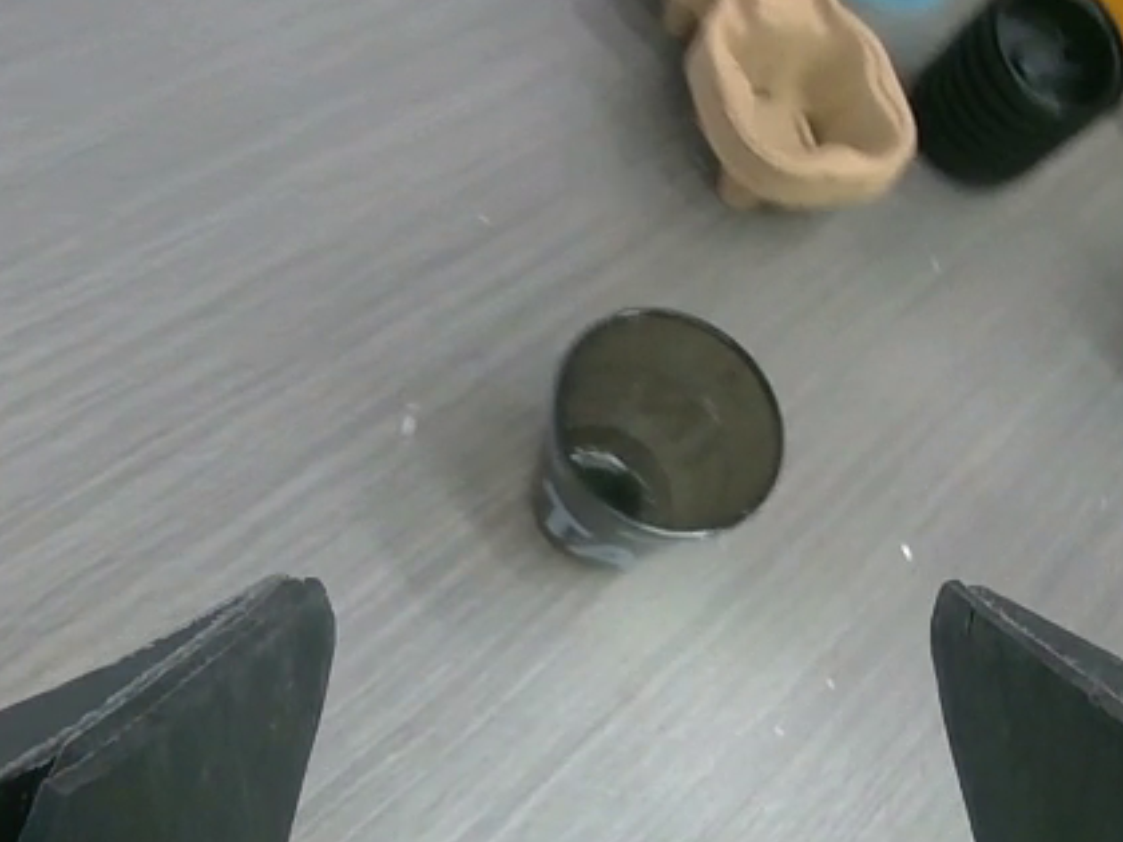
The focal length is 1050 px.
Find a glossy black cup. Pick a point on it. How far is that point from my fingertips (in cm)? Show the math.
Where the fingertips would meet: at (628, 602), depth: about 14.9 cm
Glossy black cup: at (1033, 68), depth: about 57.5 cm
Forward = object depth - fingertip depth = 57.5 - 14.9 = 42.6 cm
Right of the fingertips: about 21.3 cm
Down from the fingertips: about -24.2 cm
Distance = sqrt(forward^2 + right^2 + down^2) = sqrt(42.6^2 + 21.3^2 + (-24.2)^2) = 53.4 cm
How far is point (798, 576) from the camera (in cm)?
48.0
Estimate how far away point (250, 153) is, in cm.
45.9
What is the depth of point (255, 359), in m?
0.426
